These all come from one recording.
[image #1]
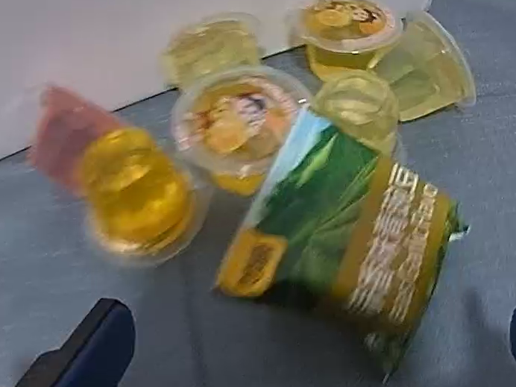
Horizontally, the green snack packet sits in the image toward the right.
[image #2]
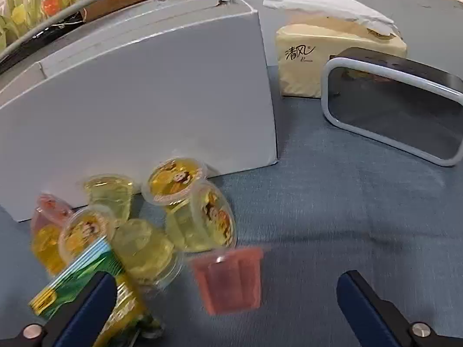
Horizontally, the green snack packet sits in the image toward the left.
